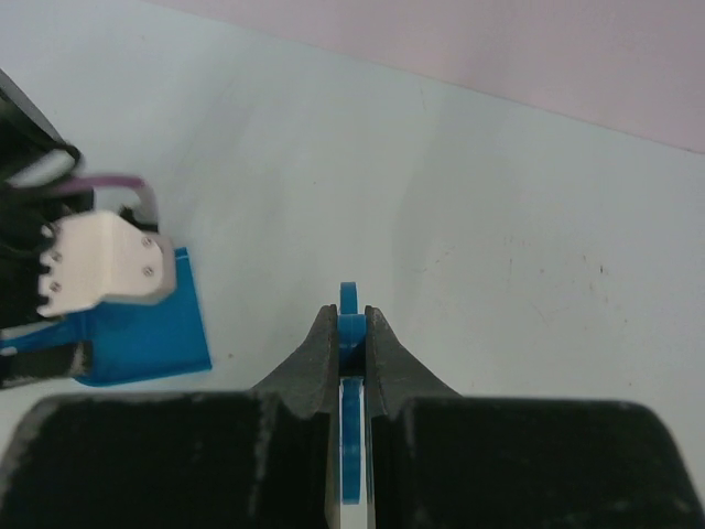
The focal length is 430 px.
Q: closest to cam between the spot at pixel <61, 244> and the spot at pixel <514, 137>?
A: The spot at pixel <61, 244>
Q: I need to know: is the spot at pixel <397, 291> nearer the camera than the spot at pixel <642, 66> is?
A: Yes
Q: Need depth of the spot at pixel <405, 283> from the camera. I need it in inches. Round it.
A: 18 in
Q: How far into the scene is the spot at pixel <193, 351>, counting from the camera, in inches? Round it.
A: 16 in
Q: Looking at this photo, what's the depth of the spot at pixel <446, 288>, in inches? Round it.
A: 18 in
